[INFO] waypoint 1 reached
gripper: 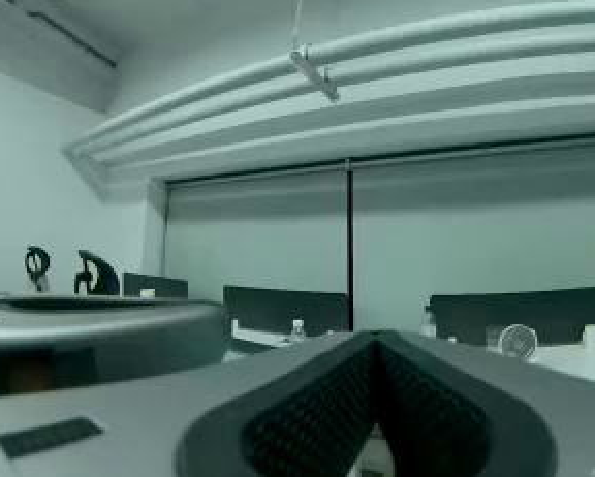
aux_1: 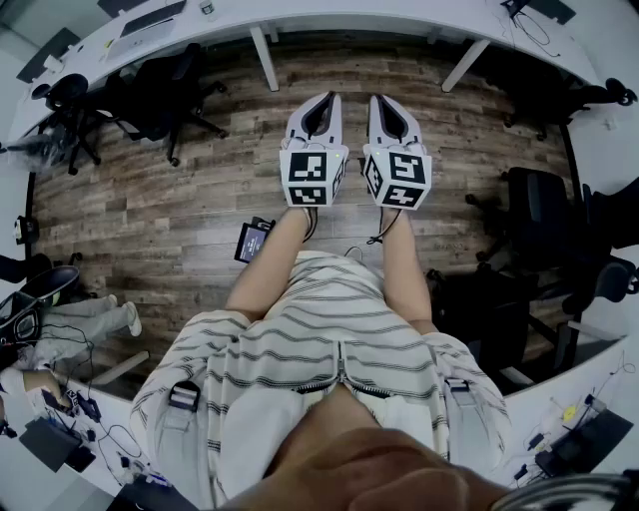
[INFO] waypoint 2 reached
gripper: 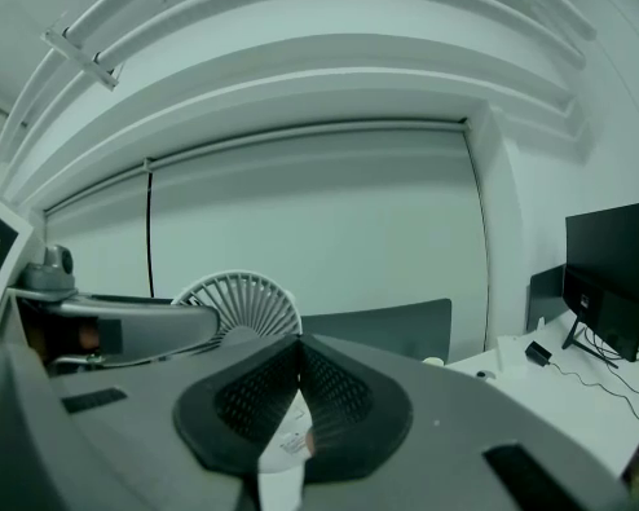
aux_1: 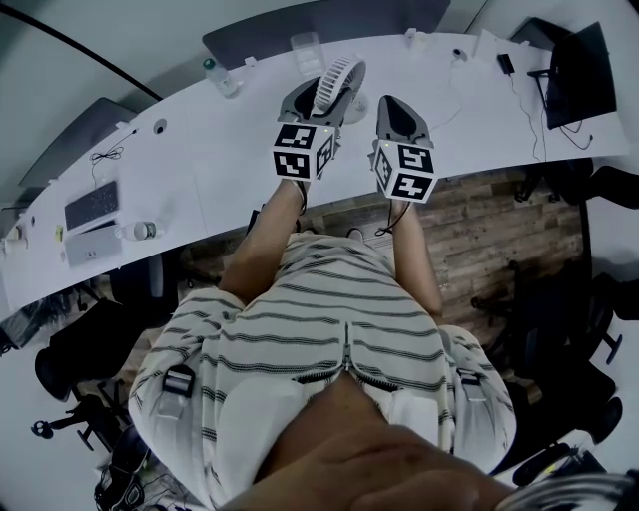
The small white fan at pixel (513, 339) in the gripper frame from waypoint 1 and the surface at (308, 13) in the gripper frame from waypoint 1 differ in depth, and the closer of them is the small white fan at pixel (513, 339) in the gripper frame from waypoint 1.
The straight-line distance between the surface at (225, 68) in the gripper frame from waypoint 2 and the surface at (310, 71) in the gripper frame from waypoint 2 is 0.37 m.
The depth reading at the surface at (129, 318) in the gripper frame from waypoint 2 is 0.07 m.
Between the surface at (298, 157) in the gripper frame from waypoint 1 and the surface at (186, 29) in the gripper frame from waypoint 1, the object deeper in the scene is the surface at (186, 29) in the gripper frame from waypoint 1.
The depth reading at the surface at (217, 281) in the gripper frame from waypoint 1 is 2.41 m.
